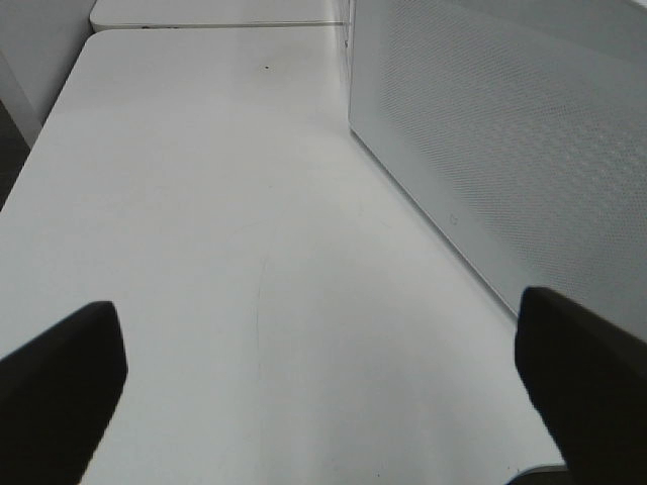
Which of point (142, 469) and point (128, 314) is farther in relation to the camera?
point (128, 314)

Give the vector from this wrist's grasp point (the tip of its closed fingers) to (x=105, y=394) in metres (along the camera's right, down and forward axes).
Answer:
(-0.048, 0.007, -0.009)

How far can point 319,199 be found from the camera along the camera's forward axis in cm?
48.9

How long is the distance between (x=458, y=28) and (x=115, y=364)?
0.31 meters

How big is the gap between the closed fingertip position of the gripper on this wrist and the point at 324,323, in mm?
285

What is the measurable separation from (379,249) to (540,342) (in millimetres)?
339

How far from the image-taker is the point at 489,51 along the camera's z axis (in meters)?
0.32

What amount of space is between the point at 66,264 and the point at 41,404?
1.281 ft

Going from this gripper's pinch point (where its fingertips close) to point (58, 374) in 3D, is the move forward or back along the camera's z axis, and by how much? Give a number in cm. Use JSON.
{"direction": "back", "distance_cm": 2.7}

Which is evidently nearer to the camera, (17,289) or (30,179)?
(17,289)

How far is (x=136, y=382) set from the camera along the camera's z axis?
1.213 feet

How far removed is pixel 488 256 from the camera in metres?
0.41

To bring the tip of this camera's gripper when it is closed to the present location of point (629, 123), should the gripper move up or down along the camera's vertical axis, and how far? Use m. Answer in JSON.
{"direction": "up", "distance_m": 0.080}

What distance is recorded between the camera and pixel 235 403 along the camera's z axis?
1.180 feet

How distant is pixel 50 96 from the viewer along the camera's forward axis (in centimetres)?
60.1

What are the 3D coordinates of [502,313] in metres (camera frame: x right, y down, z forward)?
(0.148, 0.076, 0.408)

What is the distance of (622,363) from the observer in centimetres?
8.5

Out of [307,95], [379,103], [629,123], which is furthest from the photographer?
[307,95]

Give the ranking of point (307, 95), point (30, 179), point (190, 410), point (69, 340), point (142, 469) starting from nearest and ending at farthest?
point (69, 340)
point (142, 469)
point (190, 410)
point (30, 179)
point (307, 95)

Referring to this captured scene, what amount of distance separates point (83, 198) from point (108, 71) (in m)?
0.22

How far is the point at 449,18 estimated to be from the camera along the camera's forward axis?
341 millimetres

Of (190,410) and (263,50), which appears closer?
(190,410)

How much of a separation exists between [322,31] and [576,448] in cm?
66.8

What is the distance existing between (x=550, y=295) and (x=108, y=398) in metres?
0.10

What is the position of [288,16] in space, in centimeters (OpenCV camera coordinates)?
(-4.7, -29.1, 71.5)

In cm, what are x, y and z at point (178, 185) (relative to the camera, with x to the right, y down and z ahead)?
(-14.4, -3.5, 50.1)

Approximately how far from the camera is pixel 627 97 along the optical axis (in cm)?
24.8
